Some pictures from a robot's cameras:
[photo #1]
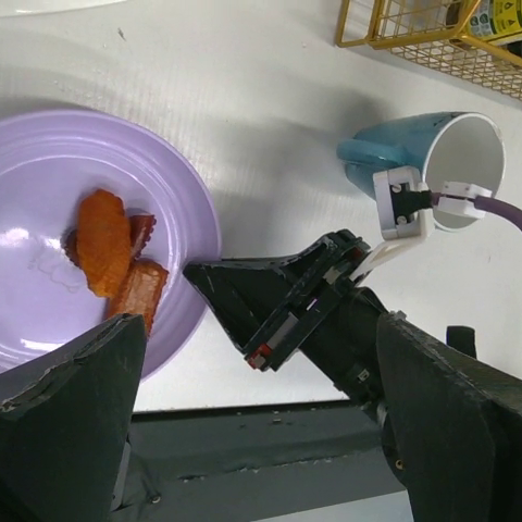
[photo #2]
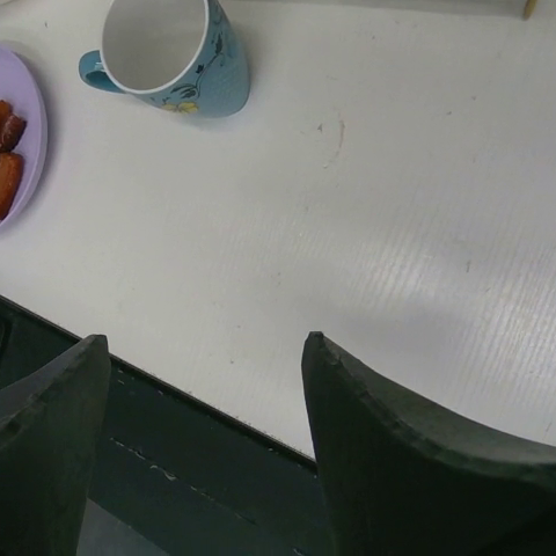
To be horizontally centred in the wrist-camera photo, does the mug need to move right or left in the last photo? Right
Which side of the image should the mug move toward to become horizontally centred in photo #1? Left
